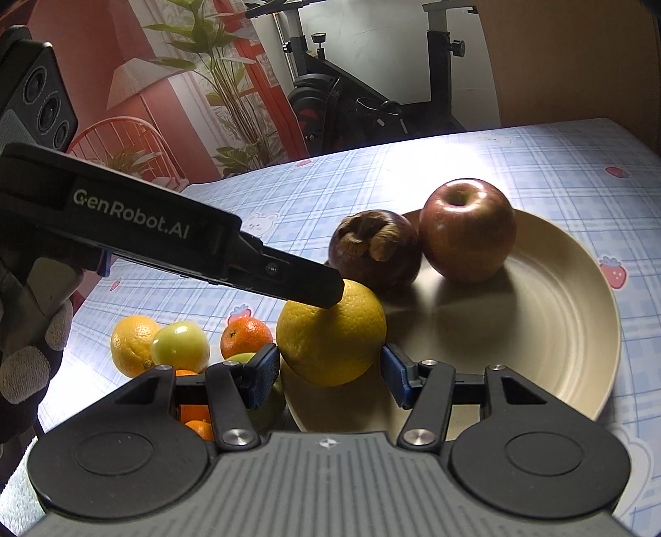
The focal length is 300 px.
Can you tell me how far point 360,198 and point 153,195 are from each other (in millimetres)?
264

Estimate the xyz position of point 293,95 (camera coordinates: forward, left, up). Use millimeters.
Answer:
(1074, 119, 693)

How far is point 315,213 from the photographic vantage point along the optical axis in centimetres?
33.2

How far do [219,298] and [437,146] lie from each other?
311mm

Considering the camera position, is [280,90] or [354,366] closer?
[354,366]

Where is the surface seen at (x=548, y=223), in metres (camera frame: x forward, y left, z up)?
(0.153, -0.136, 0.030)

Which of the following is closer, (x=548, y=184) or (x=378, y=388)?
(x=378, y=388)

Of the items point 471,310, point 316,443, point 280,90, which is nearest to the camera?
point 316,443

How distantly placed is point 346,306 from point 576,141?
1.196 feet

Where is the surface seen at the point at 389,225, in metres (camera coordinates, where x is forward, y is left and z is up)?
(0.165, -0.035, 0.026)

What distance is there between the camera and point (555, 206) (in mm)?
203

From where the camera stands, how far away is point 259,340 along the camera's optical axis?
18.8 cm

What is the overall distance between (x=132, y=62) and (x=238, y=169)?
535mm

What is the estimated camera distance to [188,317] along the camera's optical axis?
10.77 inches

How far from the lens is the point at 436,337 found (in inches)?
6.47

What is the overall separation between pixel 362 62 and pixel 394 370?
132.8 cm

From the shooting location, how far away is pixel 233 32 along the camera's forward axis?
0.793 metres

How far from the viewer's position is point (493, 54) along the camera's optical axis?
347mm

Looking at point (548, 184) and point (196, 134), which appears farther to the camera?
point (196, 134)

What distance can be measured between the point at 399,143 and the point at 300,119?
2.897 ft

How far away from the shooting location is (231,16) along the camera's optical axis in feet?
2.494

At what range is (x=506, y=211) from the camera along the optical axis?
143 mm

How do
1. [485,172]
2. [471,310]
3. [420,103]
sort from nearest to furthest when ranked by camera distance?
[471,310], [485,172], [420,103]
